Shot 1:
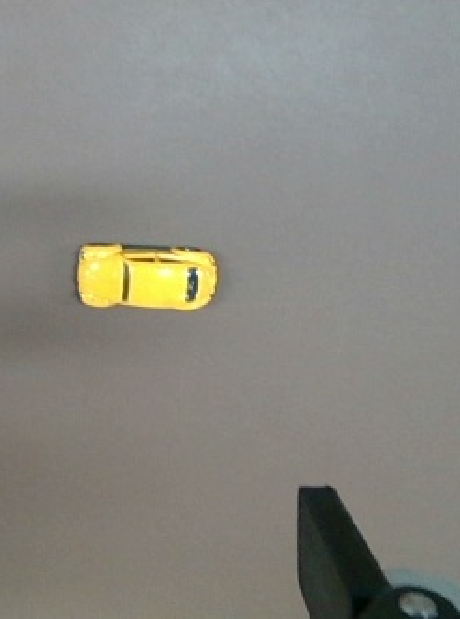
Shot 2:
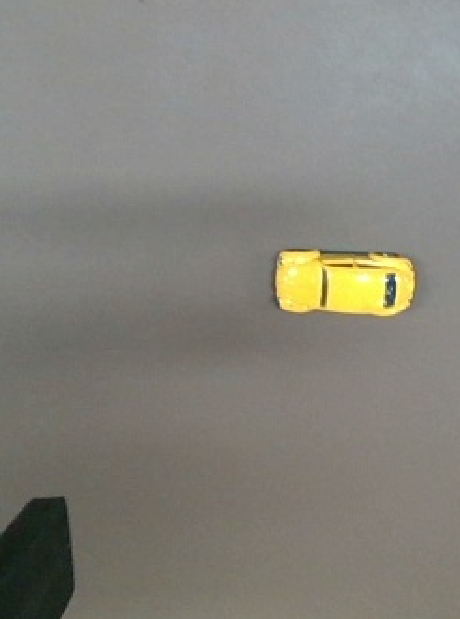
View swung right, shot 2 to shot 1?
Yes.

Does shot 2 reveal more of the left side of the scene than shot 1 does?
Yes.

